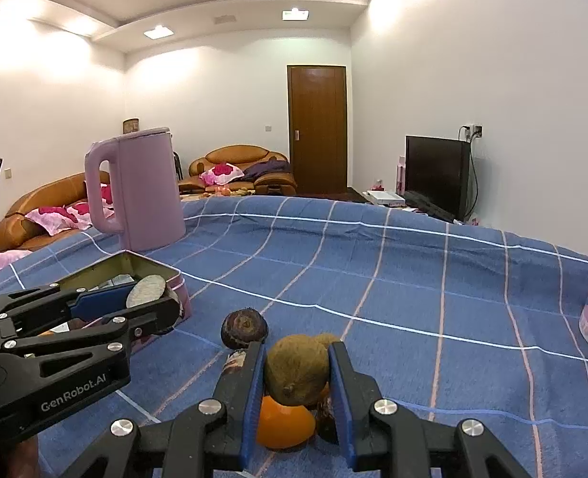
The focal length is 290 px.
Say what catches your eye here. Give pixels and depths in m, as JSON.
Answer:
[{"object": "brown fuzzy fruit", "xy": [298, 368], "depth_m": 0.101}]

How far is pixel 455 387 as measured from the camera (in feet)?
0.588

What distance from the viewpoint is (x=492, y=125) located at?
3.995 feet

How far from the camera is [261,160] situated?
13.054 feet

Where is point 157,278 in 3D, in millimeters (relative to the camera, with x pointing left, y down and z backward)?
(91, 24, -180)

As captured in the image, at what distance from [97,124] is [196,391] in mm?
4312

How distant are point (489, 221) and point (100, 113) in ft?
14.750

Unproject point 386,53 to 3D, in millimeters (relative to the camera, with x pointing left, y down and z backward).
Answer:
(-947, -1971, -2516)

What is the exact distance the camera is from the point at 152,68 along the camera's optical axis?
12.038 ft

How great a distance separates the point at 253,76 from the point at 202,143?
127.1cm

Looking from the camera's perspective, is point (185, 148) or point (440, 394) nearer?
point (440, 394)

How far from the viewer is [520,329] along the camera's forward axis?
0.231 meters

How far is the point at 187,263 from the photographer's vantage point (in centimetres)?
41.2

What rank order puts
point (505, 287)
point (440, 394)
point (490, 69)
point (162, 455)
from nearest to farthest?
1. point (162, 455)
2. point (440, 394)
3. point (505, 287)
4. point (490, 69)

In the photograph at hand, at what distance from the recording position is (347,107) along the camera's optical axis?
13.549ft

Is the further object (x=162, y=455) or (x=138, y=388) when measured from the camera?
(x=138, y=388)

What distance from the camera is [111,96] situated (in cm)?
340.0

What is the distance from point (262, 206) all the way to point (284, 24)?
14.506 feet
